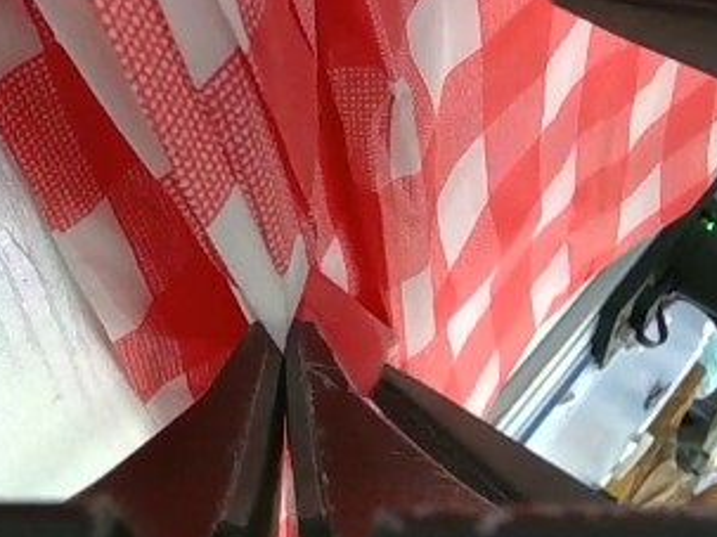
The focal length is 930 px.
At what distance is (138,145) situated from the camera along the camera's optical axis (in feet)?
0.440

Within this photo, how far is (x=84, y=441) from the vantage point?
7.40 inches

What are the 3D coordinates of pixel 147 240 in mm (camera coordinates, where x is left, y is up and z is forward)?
(40, 5, 169)

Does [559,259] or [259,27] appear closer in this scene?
[259,27]

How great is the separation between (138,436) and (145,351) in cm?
2.8

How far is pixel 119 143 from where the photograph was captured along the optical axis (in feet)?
0.493

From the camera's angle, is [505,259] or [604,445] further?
[604,445]

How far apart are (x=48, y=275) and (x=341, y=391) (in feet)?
0.231

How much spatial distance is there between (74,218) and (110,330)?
0.032 meters

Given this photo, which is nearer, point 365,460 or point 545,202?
point 365,460

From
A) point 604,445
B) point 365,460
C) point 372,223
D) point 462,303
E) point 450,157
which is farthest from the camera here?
point 604,445

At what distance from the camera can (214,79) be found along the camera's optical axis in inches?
5.31

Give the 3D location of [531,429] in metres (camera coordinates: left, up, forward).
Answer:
(-0.097, -0.095, 0.555)

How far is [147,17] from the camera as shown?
122mm

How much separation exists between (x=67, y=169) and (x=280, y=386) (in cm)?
5.7

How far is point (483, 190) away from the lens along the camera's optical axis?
11.47 inches

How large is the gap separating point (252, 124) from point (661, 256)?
0.487 metres

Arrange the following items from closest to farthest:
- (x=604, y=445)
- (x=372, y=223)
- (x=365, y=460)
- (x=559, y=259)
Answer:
(x=365, y=460), (x=372, y=223), (x=559, y=259), (x=604, y=445)

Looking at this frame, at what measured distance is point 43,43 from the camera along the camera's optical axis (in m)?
0.127

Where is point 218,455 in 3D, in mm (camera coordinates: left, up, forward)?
(14, -18, 89)

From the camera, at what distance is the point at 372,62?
0.191 meters

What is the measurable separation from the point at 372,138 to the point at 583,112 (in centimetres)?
13.5

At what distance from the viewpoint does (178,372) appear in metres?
0.197
